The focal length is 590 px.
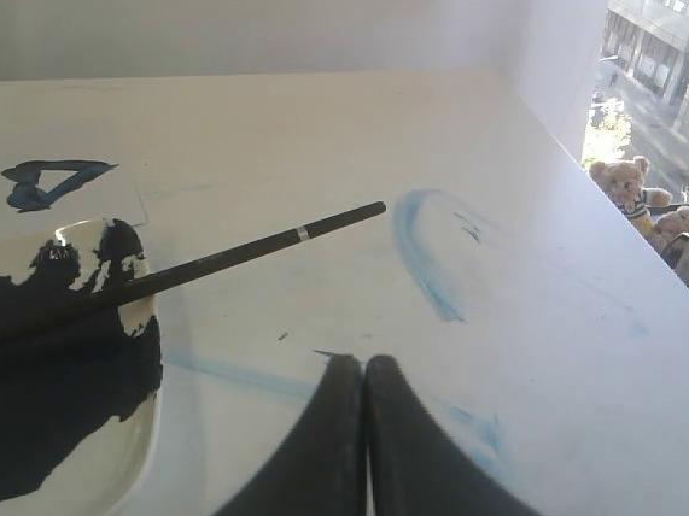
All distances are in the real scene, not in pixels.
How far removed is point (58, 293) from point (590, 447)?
31.6 centimetres

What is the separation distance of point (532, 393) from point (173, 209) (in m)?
0.297

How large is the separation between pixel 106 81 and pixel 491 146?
0.438m

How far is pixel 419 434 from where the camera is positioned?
86mm

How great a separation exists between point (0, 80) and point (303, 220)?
0.531 m

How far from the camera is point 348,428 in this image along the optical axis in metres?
0.090

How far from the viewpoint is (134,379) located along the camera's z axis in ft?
1.042

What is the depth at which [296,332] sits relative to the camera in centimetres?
35.4

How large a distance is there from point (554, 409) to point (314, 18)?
58.9cm

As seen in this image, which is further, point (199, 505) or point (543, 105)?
point (543, 105)

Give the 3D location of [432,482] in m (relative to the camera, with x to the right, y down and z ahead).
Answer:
(0.011, 0.028, 0.074)

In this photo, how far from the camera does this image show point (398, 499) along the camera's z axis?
71 millimetres

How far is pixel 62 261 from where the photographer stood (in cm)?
39.1

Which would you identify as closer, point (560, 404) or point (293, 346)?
point (560, 404)

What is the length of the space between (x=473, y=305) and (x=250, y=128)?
31.5cm

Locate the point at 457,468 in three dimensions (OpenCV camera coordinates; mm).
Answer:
(15, 27, 78)

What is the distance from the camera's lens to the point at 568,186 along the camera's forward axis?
1.608 ft

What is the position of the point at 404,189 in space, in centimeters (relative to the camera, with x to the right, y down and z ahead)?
(5.0, -5.6, 48.7)

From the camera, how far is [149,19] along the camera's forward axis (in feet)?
2.366

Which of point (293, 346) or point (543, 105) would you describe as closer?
point (293, 346)

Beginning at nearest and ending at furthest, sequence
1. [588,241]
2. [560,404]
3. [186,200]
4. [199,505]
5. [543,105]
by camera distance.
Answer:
[199,505]
[560,404]
[588,241]
[186,200]
[543,105]

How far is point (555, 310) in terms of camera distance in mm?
368

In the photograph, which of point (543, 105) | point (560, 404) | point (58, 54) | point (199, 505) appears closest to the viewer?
point (199, 505)
